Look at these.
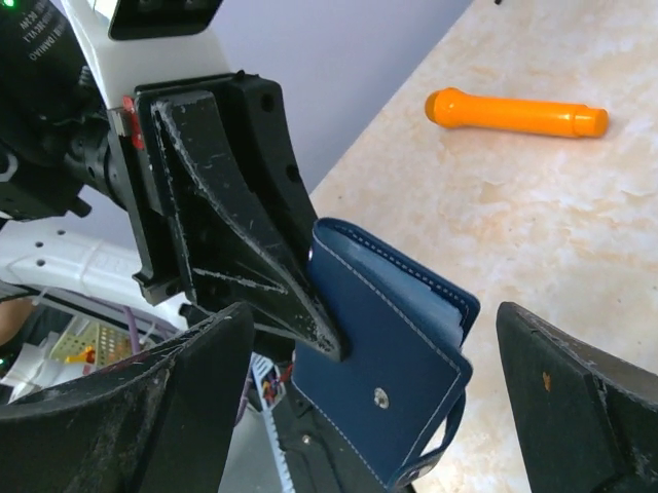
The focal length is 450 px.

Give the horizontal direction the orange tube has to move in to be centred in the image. Left
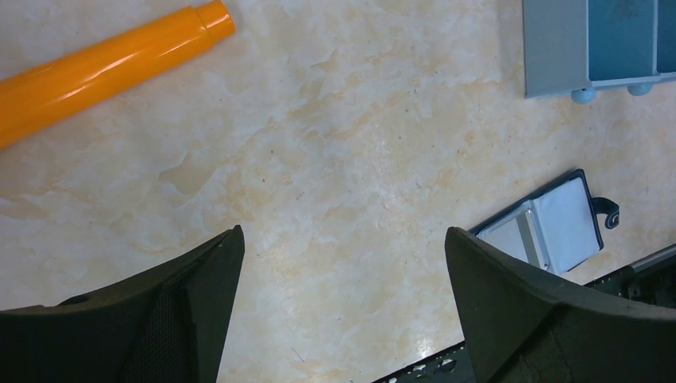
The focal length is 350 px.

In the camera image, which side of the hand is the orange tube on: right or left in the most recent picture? Left
